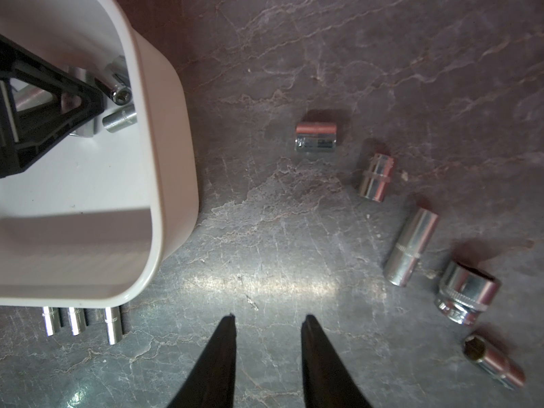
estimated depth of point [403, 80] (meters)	0.14
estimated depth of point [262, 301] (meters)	0.18
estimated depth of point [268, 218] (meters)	0.17
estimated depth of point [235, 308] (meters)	0.19
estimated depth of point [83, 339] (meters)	0.23
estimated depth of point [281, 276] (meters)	0.18
